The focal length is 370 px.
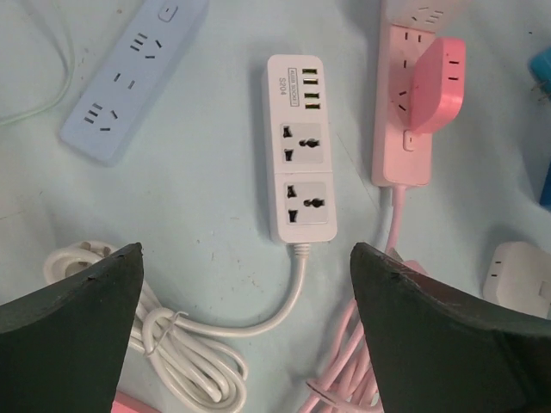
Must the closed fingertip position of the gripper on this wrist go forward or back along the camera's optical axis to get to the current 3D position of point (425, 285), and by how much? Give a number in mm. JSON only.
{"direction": "back", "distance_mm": 47}

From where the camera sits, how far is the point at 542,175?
0.38 metres

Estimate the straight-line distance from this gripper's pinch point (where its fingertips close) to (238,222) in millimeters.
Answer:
168

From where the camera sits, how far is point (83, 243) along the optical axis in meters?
0.27

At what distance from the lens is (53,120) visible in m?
0.30

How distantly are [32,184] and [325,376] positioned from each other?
0.918ft

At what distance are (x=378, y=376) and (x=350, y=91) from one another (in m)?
0.29

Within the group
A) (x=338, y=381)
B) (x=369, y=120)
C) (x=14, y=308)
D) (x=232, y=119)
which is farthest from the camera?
(x=369, y=120)

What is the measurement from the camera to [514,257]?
34.4 cm

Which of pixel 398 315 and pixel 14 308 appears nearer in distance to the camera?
pixel 14 308

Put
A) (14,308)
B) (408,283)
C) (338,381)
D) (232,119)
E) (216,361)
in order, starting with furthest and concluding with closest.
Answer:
(232,119) > (338,381) > (216,361) > (408,283) > (14,308)

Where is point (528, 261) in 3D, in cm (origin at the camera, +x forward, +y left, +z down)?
(34.6, -22.5, 5.0)

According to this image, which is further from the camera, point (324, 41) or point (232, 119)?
point (324, 41)

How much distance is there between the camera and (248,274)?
0.31m

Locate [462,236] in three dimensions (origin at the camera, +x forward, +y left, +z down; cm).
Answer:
(35.5, -17.3, 2.7)

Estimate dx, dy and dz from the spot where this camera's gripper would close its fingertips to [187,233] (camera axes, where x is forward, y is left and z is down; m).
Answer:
(0.156, 0.062, 0.003)

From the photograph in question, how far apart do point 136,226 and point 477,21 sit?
39.5 centimetres

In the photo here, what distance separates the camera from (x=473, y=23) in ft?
1.29

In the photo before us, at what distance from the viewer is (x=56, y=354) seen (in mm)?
81

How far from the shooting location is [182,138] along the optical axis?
0.32 metres

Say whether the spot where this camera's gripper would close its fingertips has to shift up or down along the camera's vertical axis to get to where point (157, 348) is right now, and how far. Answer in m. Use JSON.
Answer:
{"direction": "down", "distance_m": 0.083}

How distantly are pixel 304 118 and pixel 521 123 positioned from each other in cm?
23.5

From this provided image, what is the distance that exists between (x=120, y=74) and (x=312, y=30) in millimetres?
185

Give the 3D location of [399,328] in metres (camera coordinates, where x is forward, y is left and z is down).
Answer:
(0.103, -0.034, 0.033)

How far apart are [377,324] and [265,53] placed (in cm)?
28.9

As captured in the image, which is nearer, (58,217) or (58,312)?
(58,312)

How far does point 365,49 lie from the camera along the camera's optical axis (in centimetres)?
36.5
